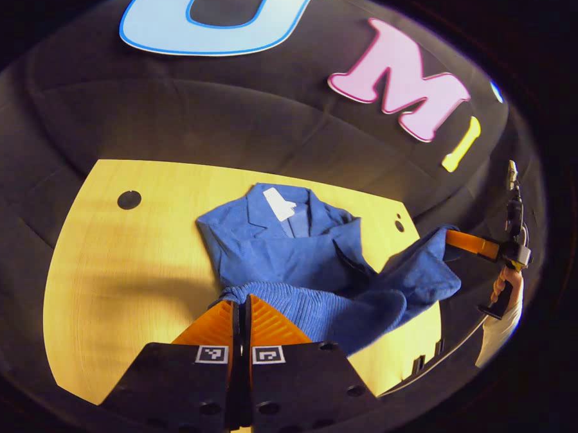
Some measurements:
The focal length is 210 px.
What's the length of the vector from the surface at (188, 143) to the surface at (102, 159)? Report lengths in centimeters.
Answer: 25.2 cm
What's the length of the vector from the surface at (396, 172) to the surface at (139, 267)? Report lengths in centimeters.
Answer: 74.7 cm
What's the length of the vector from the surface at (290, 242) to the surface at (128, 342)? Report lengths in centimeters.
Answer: 39.8 cm
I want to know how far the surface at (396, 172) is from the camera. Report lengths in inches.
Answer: 23.4 in
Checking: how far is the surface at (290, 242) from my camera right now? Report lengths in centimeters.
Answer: 44.7 cm
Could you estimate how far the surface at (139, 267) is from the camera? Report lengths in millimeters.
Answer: 295 mm
